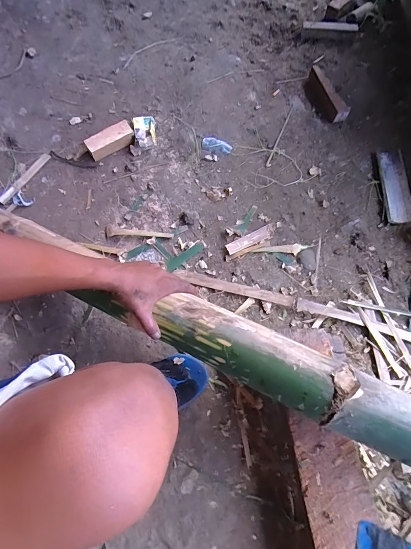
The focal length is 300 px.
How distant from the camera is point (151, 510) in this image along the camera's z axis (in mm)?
537

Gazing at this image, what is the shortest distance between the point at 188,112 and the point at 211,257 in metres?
0.48

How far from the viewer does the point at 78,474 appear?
0.17m

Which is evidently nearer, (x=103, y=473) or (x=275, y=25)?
(x=103, y=473)

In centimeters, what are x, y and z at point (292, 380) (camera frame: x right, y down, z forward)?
(12.5, 15.2, 42.8)

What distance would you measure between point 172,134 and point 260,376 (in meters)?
0.72

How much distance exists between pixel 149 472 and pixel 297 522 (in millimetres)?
475

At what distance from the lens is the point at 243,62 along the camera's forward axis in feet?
3.42

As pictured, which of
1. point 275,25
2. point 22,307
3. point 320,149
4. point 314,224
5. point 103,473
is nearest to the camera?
point 103,473

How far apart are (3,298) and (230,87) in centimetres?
93.6

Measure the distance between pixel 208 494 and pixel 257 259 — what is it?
495mm

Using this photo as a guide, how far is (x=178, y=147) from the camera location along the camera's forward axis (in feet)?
2.77

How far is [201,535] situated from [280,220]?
69.0 centimetres

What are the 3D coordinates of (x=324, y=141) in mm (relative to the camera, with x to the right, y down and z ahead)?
(361, -403, 902)

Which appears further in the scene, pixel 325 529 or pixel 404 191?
pixel 404 191

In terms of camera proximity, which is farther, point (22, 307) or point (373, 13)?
point (373, 13)

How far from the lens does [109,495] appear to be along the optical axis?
0.17 m

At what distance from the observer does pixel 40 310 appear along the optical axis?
676 mm

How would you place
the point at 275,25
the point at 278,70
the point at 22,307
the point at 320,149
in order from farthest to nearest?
the point at 275,25
the point at 278,70
the point at 320,149
the point at 22,307

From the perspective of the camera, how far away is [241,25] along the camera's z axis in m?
1.17

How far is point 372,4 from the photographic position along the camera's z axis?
1131 mm

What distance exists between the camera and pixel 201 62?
3.338 ft

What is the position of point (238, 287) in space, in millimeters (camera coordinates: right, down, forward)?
(77, 30, 690)
